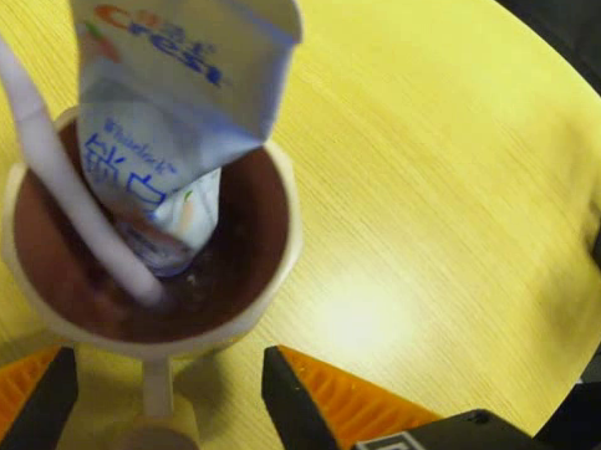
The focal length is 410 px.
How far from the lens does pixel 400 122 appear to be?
25.6 cm

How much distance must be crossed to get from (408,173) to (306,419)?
184mm

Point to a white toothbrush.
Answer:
[0,61]

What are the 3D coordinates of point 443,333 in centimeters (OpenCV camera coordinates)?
(8.9, 7.3, 22.0)

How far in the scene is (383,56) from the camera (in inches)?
10.77

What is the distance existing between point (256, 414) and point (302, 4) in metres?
0.316

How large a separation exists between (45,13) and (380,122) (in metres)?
0.260

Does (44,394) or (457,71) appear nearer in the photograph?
(44,394)

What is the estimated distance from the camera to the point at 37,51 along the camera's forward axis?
20.1cm

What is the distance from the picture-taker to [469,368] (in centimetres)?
22.3

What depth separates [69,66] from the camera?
0.672ft

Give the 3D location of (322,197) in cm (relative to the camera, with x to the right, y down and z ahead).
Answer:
(1.3, -1.7, 22.4)

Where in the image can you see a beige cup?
(24, 221)

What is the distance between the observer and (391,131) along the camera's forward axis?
25.2 cm

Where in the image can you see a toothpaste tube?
[174,61]

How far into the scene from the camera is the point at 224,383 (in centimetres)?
18.1

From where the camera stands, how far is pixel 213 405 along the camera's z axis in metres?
0.176

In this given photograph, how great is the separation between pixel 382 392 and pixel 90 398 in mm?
136

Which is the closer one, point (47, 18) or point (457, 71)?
point (47, 18)

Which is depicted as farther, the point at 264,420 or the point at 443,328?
the point at 443,328
